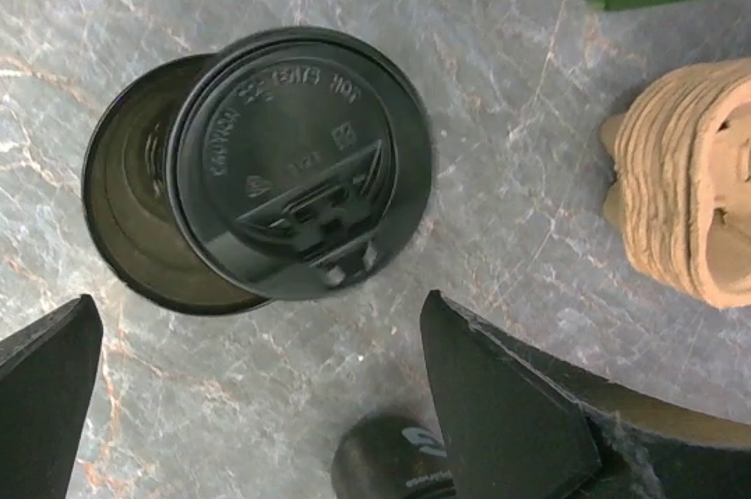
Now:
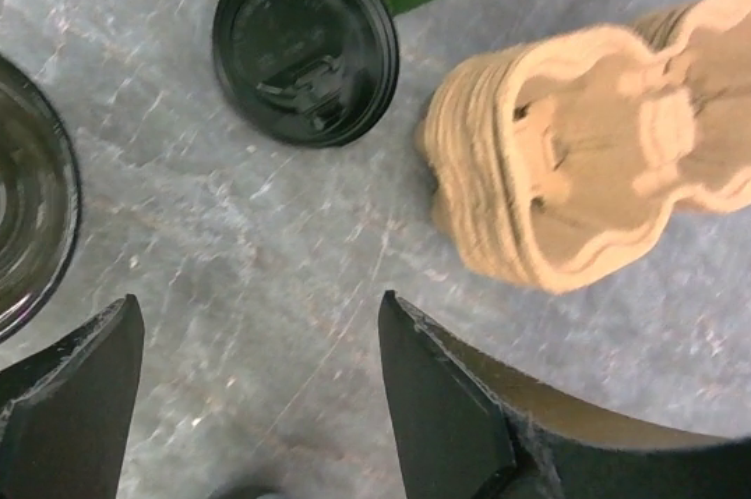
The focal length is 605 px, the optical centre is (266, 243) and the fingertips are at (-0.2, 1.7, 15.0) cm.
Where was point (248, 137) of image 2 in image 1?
[442, 123]
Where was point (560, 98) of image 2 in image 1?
out of view
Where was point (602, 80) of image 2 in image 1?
out of view
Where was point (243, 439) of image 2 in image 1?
[397, 377]
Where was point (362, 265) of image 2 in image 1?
[526, 245]
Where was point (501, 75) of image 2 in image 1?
[709, 102]
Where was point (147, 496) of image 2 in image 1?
[313, 409]
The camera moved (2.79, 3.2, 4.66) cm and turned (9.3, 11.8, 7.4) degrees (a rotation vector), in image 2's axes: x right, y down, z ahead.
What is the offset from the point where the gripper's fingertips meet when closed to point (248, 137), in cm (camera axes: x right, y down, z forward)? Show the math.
In image 1: (442, 123)
Lens distortion: small
Corrected for the turn = (442, 123) rotated by (-9.3, -11.8, -7.4) degrees = (301, 213)
Parallax in y = 213 - 137 = 76 px
Pixels from centre = 213 - 243 = -30 px
Depth = (focal length * move down - pixels from centre * move ahead) / parallax = (605 * 3.2 - (-30) * 4.66) / 76 = (1936 - (-139.8)) / 76 = 2075.8 / 76 = 27.3 cm
Right of the camera = (x - centre x) * depth / focal length = (248 - 266) * 27.3 / 605 = -0.8 cm
Down from the camera = (y - centre y) * depth / focal length = (137 - 243) * 27.3 / 605 = -4.8 cm
From the fingertips = (right, down, depth) - fingertips = (-0.8, -4.8, 27.3) - (-0.2, 1.7, 15.0) = (-0.6, -6.5, 12.3) cm
Between the fingers? no
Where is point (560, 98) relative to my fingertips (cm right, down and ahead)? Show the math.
In image 1: out of view, so can't triangulate
Estimated depth ~ 29.1 cm
Right of the camera ~ 14.3 cm
Down from the camera ~ -7.0 cm
From the fingertips = (right, down, depth) - fingertips = (14.3, -7.0, 29.1) - (-0.2, 1.7, 15.0) = (14.5, -8.7, 14.1) cm
Between the fingers? no
